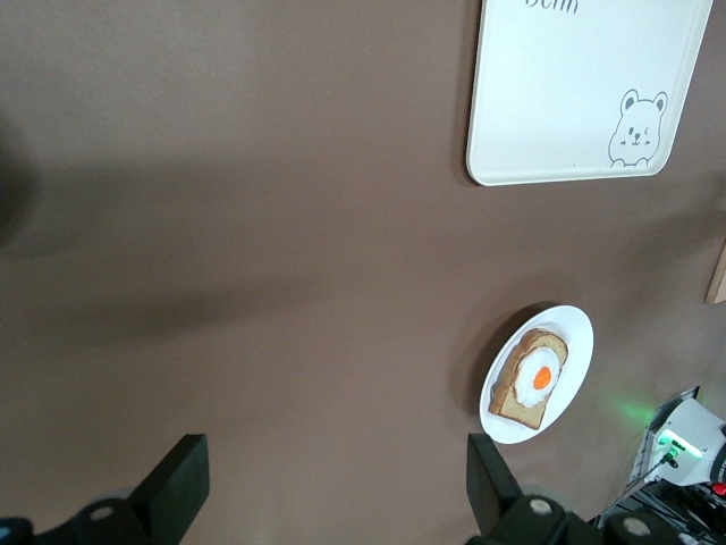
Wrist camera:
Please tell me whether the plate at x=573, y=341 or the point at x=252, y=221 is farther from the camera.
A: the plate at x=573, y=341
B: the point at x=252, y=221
A: the plate at x=573, y=341
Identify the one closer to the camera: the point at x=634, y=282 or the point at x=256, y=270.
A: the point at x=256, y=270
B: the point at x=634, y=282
A: the point at x=256, y=270
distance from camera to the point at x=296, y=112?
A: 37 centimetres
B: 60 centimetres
A: 37 centimetres
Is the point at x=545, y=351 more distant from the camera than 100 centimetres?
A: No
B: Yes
A: No
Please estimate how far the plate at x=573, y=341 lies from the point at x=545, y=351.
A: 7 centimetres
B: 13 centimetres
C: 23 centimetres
A: 7 centimetres
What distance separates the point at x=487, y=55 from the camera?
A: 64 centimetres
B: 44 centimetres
B: 44 centimetres
